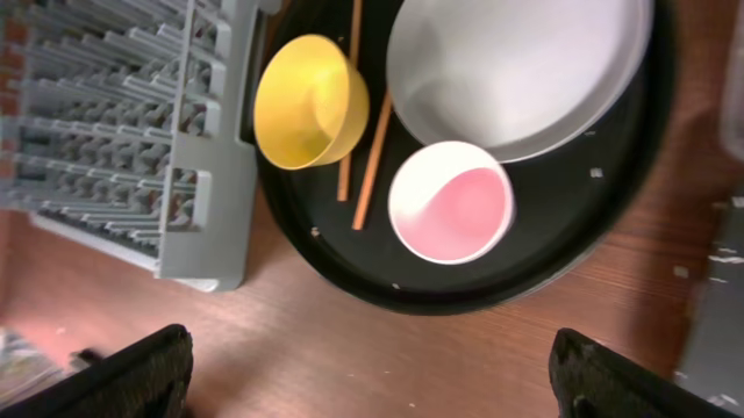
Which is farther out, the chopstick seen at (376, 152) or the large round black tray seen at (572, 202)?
the chopstick

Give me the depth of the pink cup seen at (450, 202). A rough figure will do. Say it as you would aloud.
two hundred sixty-three millimetres

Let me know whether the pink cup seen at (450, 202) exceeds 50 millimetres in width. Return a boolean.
true

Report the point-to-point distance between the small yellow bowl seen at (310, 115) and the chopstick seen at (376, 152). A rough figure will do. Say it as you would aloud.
ninety millimetres

